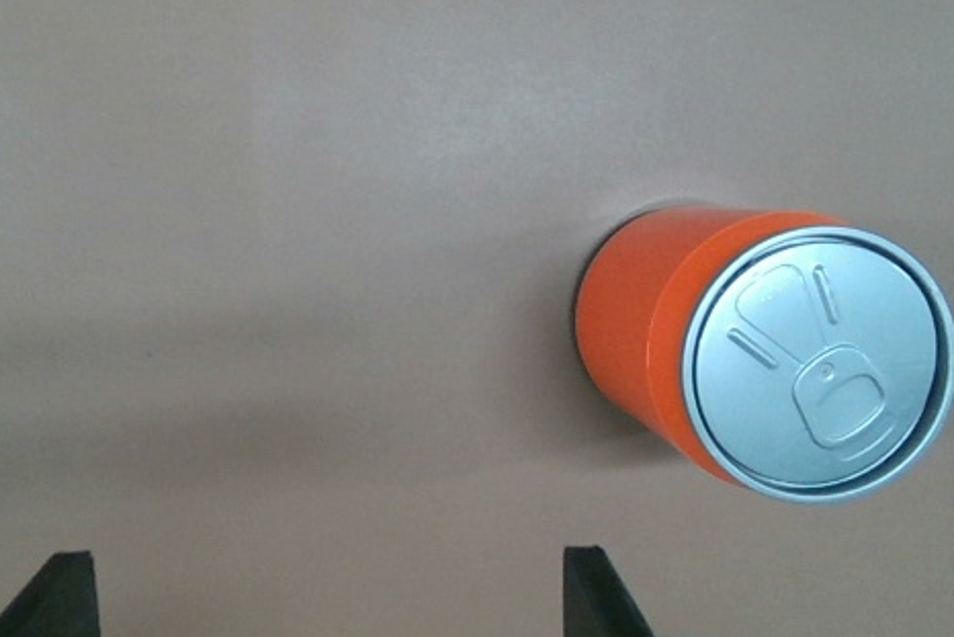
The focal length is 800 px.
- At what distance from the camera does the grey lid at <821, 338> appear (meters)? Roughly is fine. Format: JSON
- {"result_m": 0.47}
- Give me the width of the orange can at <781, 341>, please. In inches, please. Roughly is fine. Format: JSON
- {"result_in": 7}
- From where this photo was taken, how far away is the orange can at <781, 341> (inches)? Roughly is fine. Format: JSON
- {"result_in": 18}
